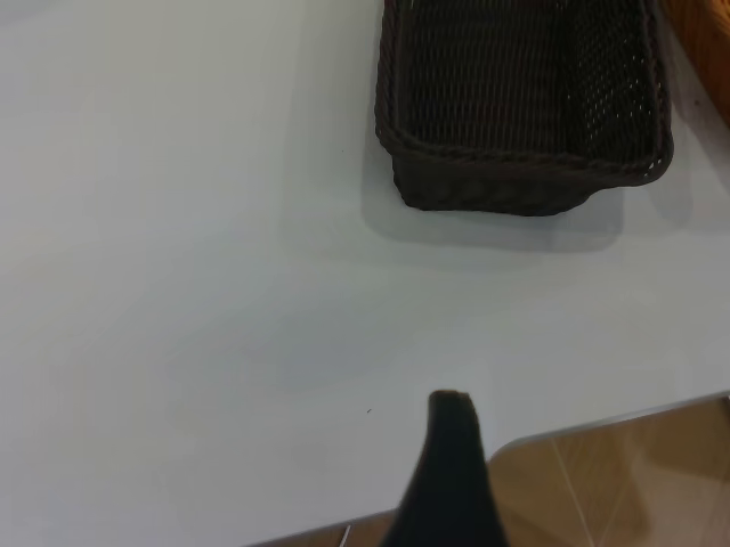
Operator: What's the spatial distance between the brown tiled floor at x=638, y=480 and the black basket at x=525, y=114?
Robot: about 95.2 cm
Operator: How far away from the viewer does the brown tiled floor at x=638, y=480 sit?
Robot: about 129.9 cm
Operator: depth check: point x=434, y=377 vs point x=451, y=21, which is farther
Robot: point x=451, y=21
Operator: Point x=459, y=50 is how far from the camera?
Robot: about 60.7 cm
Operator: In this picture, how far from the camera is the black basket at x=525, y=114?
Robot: about 57.9 cm
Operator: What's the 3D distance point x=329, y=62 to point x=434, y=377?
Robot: about 30.1 cm
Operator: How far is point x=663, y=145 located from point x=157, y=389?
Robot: about 37.3 cm
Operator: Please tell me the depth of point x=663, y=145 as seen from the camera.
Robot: about 44.8 cm
